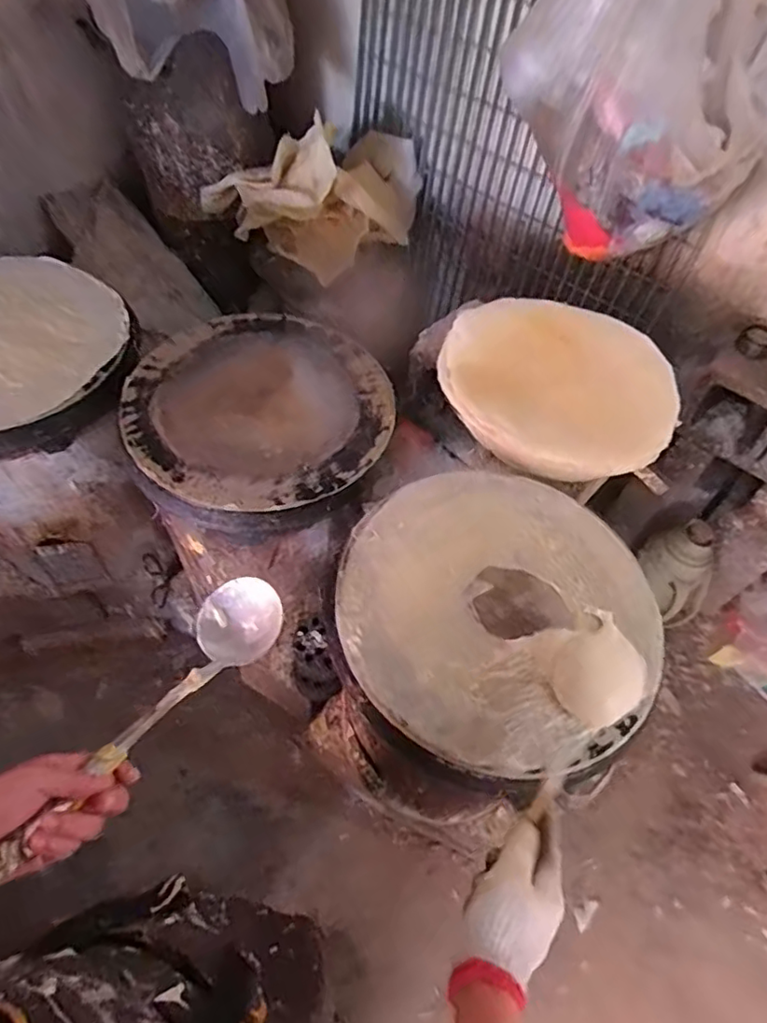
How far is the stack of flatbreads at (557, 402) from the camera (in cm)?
93.9
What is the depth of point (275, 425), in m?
0.85
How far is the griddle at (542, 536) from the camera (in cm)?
70.3
